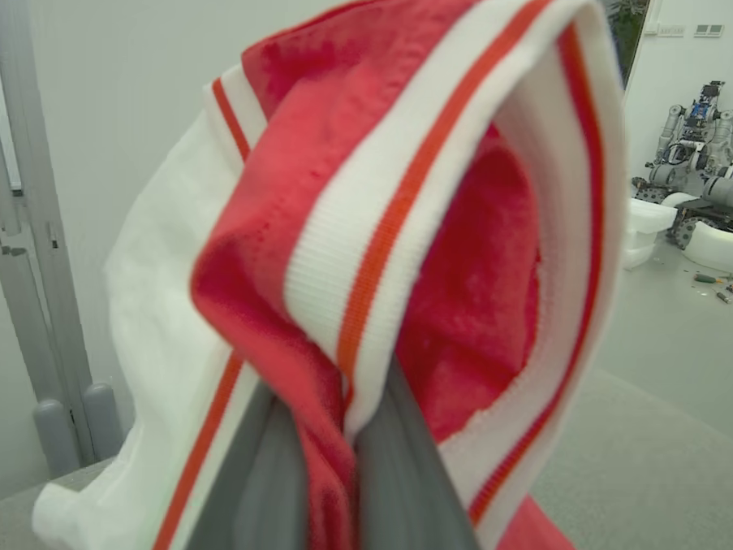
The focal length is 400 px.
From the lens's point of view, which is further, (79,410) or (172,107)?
(79,410)

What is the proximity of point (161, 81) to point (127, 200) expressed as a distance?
0.164 metres

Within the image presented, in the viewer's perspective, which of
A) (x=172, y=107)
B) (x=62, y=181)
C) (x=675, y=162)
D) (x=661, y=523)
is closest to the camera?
(x=661, y=523)

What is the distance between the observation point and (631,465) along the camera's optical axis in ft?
1.352

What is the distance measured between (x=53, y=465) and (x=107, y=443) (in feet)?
0.261

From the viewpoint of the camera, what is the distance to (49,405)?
524mm

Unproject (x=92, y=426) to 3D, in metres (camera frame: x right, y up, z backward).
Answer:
(-0.431, -0.241, -0.579)

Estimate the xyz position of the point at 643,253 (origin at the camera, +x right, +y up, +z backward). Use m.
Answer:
(1.284, 0.100, -1.977)

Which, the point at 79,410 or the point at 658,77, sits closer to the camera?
the point at 79,410

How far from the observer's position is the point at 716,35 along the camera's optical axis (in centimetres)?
271.5

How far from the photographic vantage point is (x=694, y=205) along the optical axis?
2.297 m

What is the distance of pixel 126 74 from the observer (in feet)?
1.472

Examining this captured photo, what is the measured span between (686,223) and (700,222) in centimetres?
13.7

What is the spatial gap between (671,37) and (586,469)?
12.066ft

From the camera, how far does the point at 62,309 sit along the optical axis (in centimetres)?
49.6

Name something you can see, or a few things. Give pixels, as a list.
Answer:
- cloth (385, 229)

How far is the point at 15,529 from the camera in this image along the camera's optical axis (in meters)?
0.263

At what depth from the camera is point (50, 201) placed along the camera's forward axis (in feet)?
1.449
